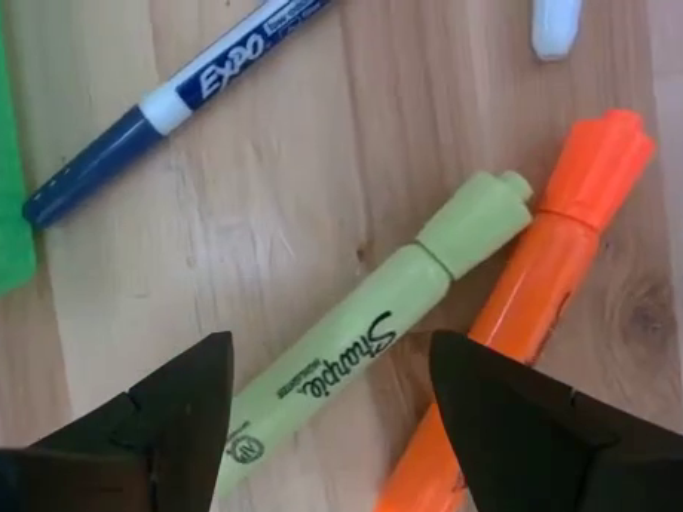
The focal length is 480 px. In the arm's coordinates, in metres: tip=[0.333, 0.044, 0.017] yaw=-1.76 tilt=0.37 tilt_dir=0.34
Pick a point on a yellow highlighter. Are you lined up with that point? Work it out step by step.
Yellow highlighter: pixel (357, 330)
Spot straight below the gripper: (342, 346)
Gap right in the image ≈ 0.003 m
Gap up in the image ≈ 0.004 m
Image right, in the arm's axes = (cos(yaw), sin(yaw)) = (cos(-1.76), sin(-1.76)) = (-0.188, -0.982)
Image up, in the arm's axes = (-sin(yaw), cos(yaw)) = (0.982, -0.188)
Move = gap right × image right + gap up × image up = 0.003 × (-0.188, -0.982) + 0.004 × (0.982, -0.188) = (0.003, -0.004) m
Target = tip + move = (0.333, 0.044) + (0.003, -0.004) = (0.336, 0.040) m
Distance to move = √(0.003² + (-0.004)²) = 0.005 m
Lined up (within 0.02 m)? 0.005 < 0.02, so yes
